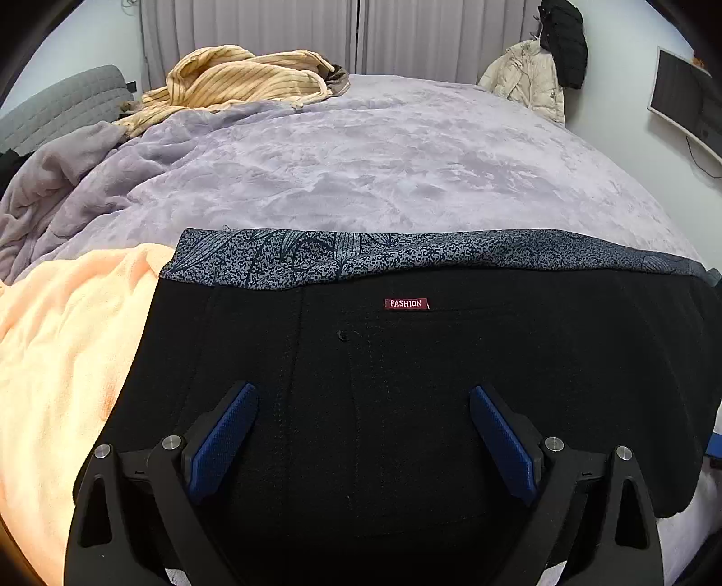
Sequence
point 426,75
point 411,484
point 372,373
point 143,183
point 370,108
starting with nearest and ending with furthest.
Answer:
point 411,484 → point 372,373 → point 143,183 → point 370,108 → point 426,75

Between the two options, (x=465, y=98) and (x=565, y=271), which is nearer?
(x=565, y=271)

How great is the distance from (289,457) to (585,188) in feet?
1.516

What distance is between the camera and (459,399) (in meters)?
0.103

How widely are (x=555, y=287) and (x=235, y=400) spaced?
6.93 inches

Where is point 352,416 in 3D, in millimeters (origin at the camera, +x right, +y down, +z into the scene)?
(-4, 41, 99)

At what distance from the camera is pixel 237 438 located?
83 mm

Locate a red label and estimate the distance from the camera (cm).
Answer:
(406, 303), 13.1 cm

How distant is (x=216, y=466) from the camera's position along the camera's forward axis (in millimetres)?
67

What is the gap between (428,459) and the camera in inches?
3.49

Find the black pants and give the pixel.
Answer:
(451, 383)

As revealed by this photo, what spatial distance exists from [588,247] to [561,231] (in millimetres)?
27

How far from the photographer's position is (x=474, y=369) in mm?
110

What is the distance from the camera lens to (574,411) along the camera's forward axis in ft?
0.303

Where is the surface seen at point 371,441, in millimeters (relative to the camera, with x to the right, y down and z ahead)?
(3, 49, 93)

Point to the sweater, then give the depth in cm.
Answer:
(239, 84), 48.1 cm

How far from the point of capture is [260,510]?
74 millimetres

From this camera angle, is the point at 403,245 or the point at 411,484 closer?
the point at 411,484

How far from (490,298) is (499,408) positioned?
0.065 metres

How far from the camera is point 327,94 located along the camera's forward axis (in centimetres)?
58.0

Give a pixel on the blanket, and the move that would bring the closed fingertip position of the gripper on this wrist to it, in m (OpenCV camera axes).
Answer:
[384,167], offset (0.022, -0.181, 0.133)
